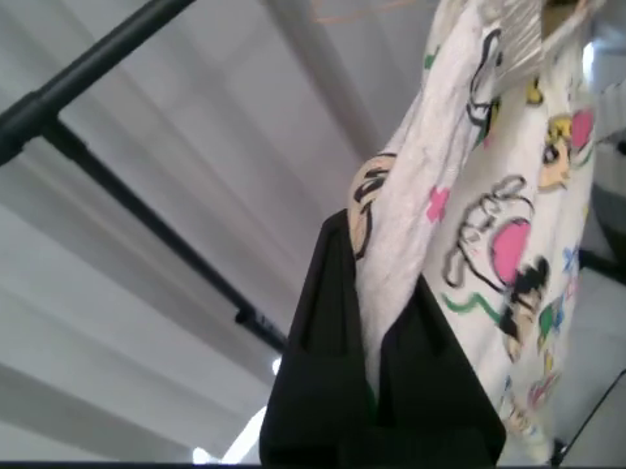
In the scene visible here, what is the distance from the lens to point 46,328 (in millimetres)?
885

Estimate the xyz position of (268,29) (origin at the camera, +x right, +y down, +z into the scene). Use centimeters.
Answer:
(-9.4, -43.0, 88.7)

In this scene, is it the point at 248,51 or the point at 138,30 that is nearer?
the point at 138,30

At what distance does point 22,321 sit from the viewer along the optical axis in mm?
853

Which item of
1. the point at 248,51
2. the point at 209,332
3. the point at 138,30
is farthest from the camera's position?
the point at 209,332

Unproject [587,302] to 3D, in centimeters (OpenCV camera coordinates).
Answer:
(72.2, 18.1, 109.6)

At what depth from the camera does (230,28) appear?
2.781 feet

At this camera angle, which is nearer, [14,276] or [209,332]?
[14,276]

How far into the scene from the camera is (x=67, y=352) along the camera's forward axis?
3.052 ft

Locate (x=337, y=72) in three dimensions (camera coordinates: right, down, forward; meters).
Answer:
(0.057, -0.385, 1.006)

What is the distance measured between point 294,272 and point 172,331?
35.6cm

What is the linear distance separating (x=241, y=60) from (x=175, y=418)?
95.1 cm

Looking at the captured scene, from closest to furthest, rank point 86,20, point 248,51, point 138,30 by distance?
point 138,30
point 86,20
point 248,51

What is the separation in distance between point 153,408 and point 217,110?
786mm

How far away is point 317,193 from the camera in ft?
3.735

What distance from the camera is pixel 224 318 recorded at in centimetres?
114.1

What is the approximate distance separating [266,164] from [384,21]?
1.436 feet

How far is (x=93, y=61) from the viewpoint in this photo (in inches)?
16.51

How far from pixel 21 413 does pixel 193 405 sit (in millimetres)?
415

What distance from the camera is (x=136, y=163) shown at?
2.845ft

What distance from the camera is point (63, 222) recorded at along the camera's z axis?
831 millimetres

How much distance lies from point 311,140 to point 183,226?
372 mm

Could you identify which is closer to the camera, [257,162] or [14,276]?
[14,276]
